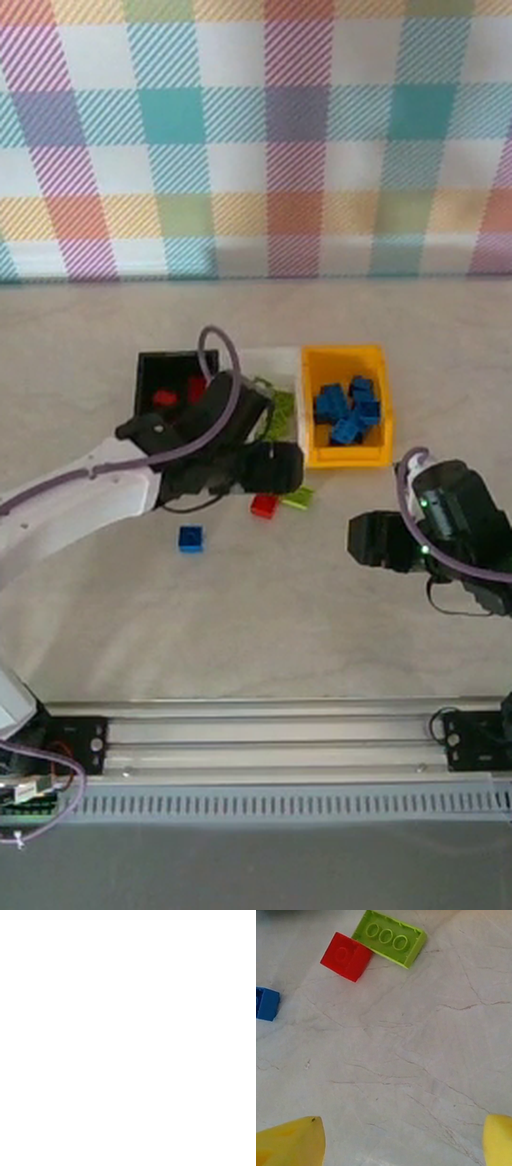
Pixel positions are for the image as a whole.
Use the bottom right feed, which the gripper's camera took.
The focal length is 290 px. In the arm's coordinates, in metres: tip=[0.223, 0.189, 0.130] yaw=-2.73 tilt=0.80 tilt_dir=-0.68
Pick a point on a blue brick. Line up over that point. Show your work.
Blue brick: pixel (259, 1003)
Where the gripper would land: (476, 1108)
Gap right in the picture ≈ -0.204 m
Gap up in the picture ≈ 0.099 m
Picture right, in the arm's axes = (cos(yaw), sin(yaw)) = (cos(-2.73), sin(-2.73)) = (-0.916, -0.400)
Picture up, in the arm's axes = (-sin(yaw), cos(yaw)) = (0.400, -0.916)
Move = gap right × picture right + gap up × picture up = -0.204 × (-0.916, -0.400) + 0.099 × (0.400, -0.916) = (0.226, -0.009) m
New position = tip + move = (0.223, 0.189) + (0.226, -0.009) = (0.449, 0.180) m
Distance to move = √(0.226² + (-0.009)²) = 0.226 m
Lined up already (within 0.02 m)? 0.226 ≥ 0.02, so no
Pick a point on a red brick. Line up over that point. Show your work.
Red brick: pixel (346, 956)
Where the gripper would land: (476, 1108)
Gap right in the picture ≈ -0.095 m
Gap up in the picture ≈ 0.124 m
Picture right, in the arm's axes = (cos(yaw), sin(yaw)) = (cos(-2.73), sin(-2.73)) = (-0.916, -0.400)
Picture up, in the arm's axes = (-sin(yaw), cos(yaw)) = (0.400, -0.916)
Move = gap right × picture right + gap up × picture up = -0.095 × (-0.916, -0.400) + 0.124 × (0.400, -0.916) = (0.137, -0.076) m
New position = tip + move = (0.223, 0.189) + (0.137, -0.076) = (0.360, 0.113) m
Distance to move = √(0.137² + (-0.076)²) = 0.157 m
Lined up already (within 0.02 m)? 0.157 ≥ 0.02, so no
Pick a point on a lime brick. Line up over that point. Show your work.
Lime brick: pixel (388, 937)
Where the gripper would land: (476, 1108)
Gap right in the picture ≈ -0.062 m
Gap up in the picture ≈ 0.140 m
Picture right, in the arm's axes = (cos(yaw), sin(yaw)) = (cos(-2.73), sin(-2.73)) = (-0.916, -0.400)
Picture up, in the arm's axes = (-sin(yaw), cos(yaw)) = (0.400, -0.916)
Move = gap right × picture right + gap up × picture up = -0.062 × (-0.916, -0.400) + 0.140 × (0.400, -0.916) = (0.113, -0.103) m
New position = tip + move = (0.223, 0.189) + (0.113, -0.103) = (0.336, 0.086) m
Distance to move = √(0.113² + (-0.103)²) = 0.153 m
Lined up already (within 0.02 m)? 0.153 ≥ 0.02, so no
